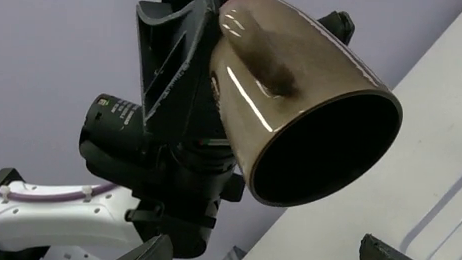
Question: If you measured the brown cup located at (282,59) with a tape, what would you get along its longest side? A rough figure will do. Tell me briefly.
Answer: The longest side of the brown cup located at (282,59) is approximately 3 in.

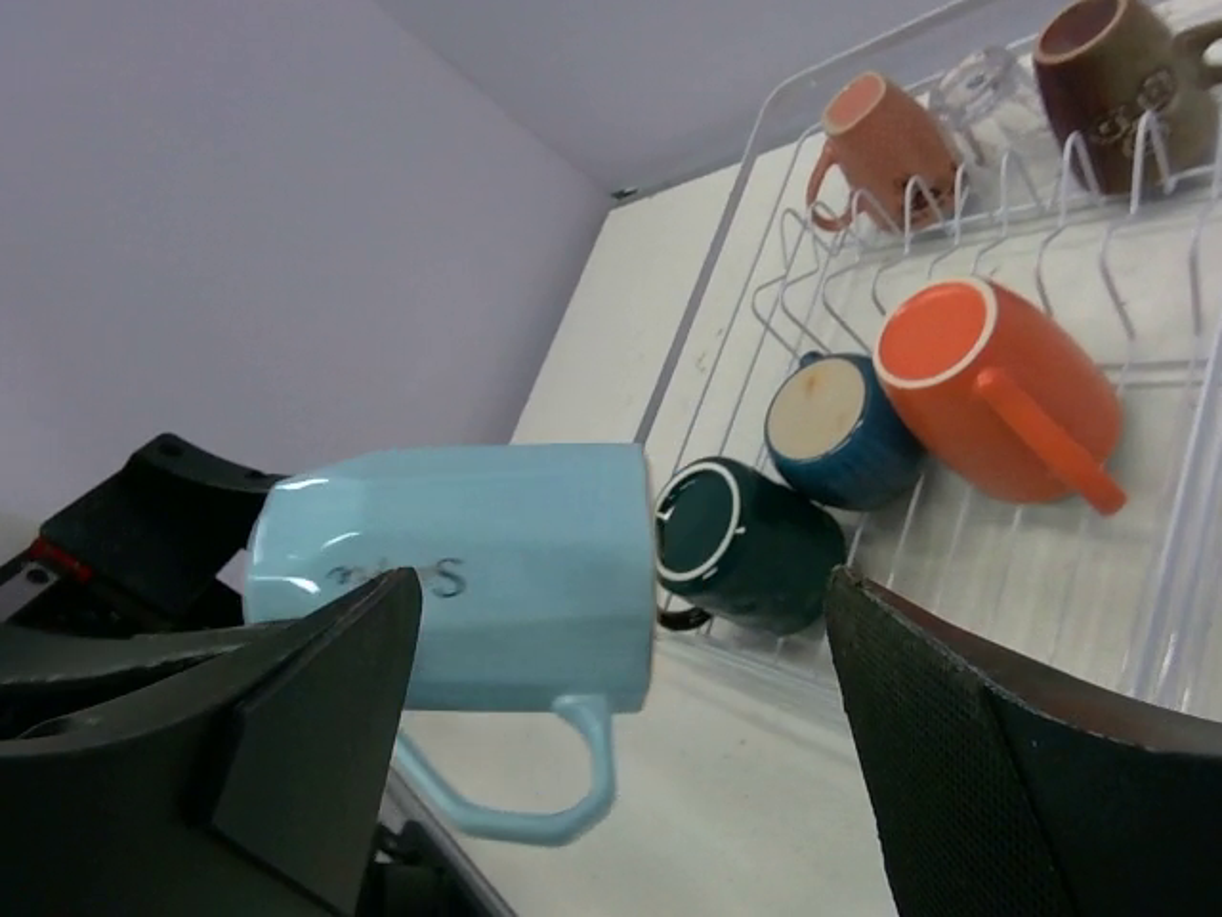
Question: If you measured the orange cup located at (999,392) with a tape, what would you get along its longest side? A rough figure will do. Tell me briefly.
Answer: The longest side of the orange cup located at (999,392) is approximately 5 in.

